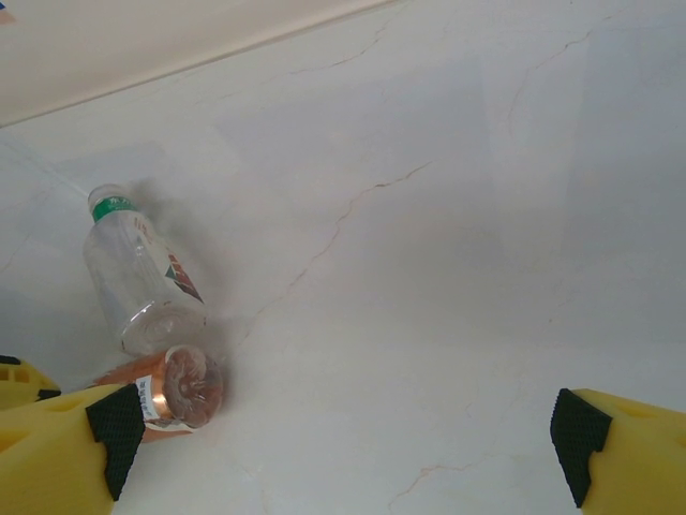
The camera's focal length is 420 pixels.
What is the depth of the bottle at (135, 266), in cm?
31.9
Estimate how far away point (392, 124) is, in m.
0.370
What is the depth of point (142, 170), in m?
0.483
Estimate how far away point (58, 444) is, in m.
0.069
